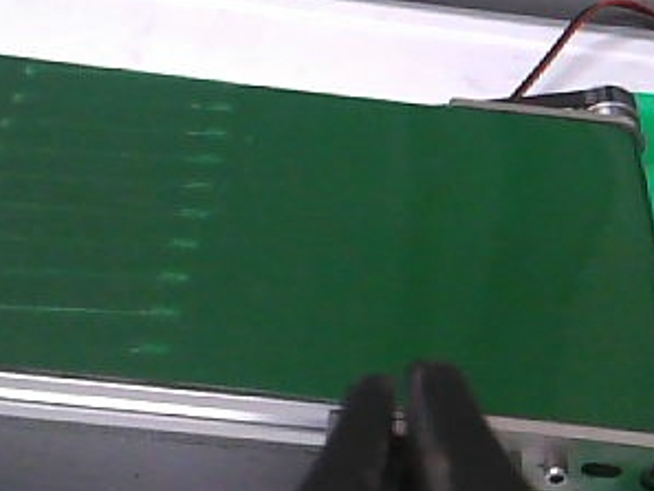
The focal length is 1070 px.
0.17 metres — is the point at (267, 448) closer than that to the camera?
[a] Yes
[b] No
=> [b] No
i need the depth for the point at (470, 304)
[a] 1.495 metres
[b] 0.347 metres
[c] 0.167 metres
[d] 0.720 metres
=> [b] 0.347 metres
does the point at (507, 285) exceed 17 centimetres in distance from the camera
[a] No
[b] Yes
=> [b] Yes
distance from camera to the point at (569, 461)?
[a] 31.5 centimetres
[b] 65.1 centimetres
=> [a] 31.5 centimetres
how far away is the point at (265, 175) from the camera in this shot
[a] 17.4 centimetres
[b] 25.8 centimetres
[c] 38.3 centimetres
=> [c] 38.3 centimetres
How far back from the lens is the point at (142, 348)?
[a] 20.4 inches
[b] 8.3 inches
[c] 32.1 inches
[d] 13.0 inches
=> [d] 13.0 inches
